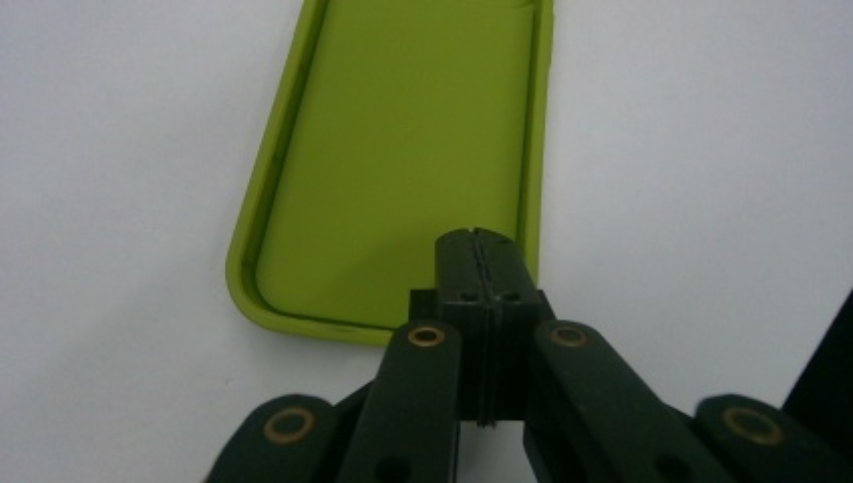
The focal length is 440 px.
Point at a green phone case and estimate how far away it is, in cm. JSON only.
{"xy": [399, 162], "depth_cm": 12.0}
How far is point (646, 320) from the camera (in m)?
0.117
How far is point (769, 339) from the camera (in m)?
0.117
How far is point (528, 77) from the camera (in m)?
0.139
